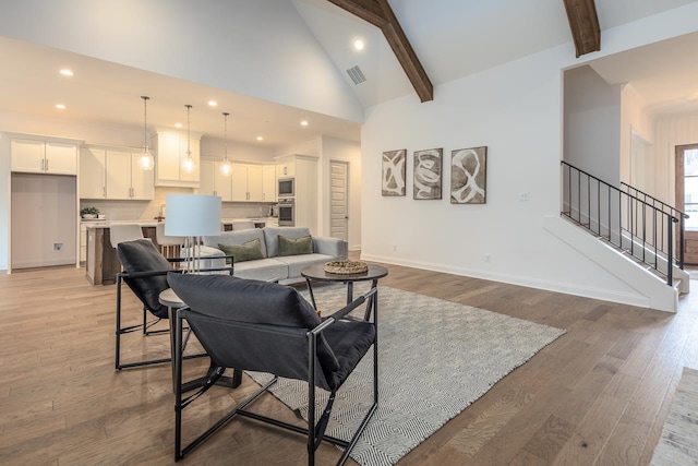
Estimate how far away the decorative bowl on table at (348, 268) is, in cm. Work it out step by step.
Opposite edges: (323, 267), (368, 267)
Real span ≈ 40.9 cm
Span in pixels = 368 - 323 = 45 px
Focal length ≈ 350 px
Distance from the camera = focal length × real span / span in pixels = 350 × 40.9 / 45 = 318.1 cm
